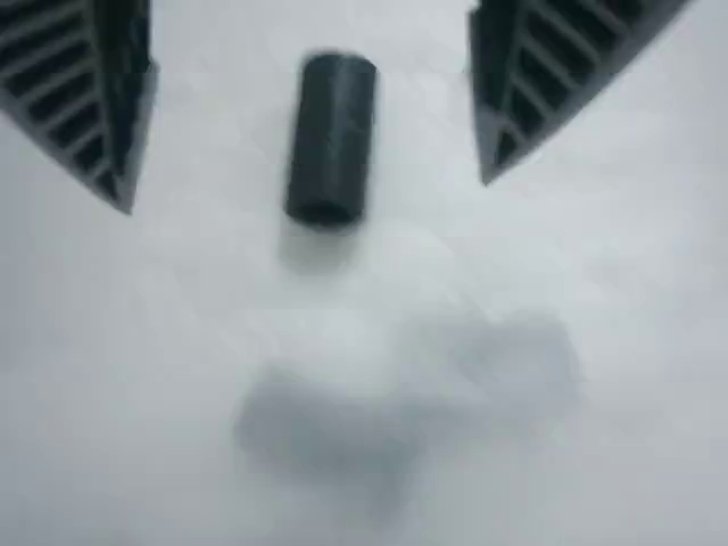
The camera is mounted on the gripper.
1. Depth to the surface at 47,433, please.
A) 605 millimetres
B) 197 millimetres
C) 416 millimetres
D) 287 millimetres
D)
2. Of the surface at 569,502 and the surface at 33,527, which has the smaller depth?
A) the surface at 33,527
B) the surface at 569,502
B)
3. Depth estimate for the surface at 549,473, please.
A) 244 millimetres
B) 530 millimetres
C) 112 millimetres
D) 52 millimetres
A)
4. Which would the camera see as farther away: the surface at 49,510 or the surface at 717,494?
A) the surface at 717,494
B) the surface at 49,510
B)
